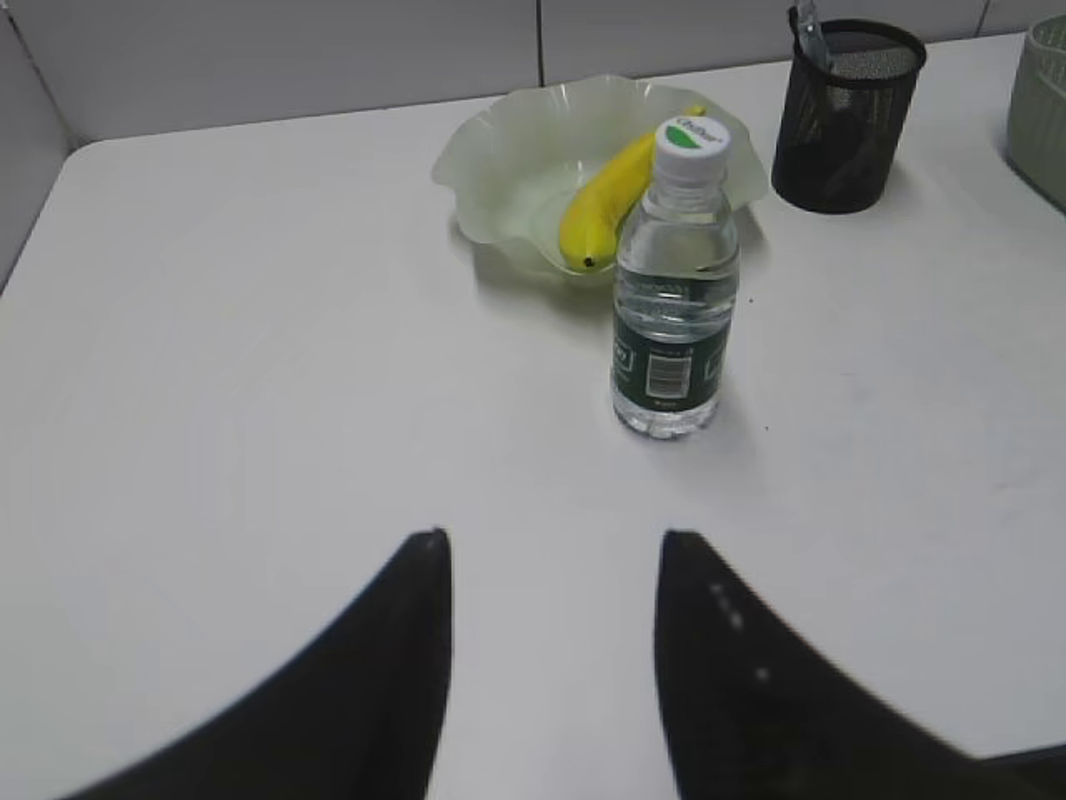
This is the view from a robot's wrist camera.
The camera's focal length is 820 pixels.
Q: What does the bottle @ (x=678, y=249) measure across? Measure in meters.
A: Around 0.053 meters.
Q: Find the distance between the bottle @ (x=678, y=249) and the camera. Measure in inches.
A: Around 13.7 inches.
